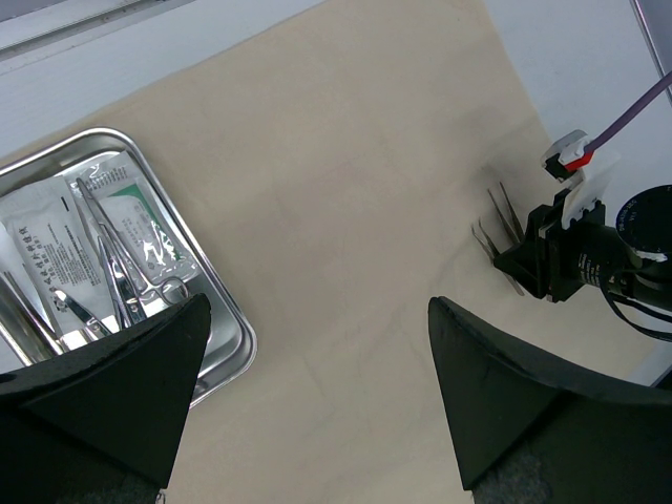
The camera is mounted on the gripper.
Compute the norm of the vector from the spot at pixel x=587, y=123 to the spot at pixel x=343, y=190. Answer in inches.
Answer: 14.6
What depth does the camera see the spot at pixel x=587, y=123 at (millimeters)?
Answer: 555
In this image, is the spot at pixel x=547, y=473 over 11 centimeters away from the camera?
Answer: No.
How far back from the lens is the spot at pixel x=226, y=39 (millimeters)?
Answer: 403
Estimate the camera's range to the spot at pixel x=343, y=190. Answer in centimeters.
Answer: 43.9
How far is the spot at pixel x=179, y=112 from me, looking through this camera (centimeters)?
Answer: 38.6
